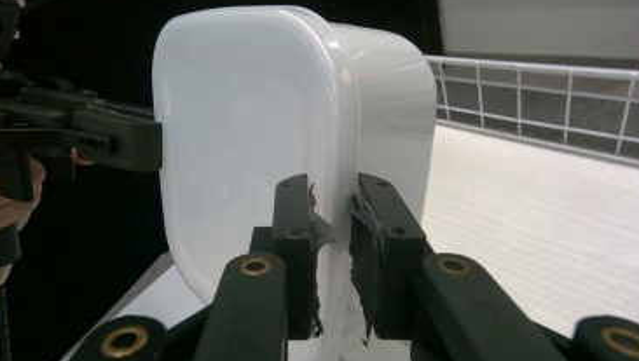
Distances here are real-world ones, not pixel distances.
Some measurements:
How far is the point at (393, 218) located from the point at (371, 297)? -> Roughly 1.8 centimetres
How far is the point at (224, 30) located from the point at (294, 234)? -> Roughly 9.8 centimetres
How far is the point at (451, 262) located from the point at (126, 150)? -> Roughly 15.9 centimetres
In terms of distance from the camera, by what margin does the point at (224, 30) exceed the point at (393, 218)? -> Roughly 6.0 centimetres
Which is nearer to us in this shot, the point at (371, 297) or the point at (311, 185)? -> The point at (371, 297)
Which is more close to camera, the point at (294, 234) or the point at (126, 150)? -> The point at (294, 234)
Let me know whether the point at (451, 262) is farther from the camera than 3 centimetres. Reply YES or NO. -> YES
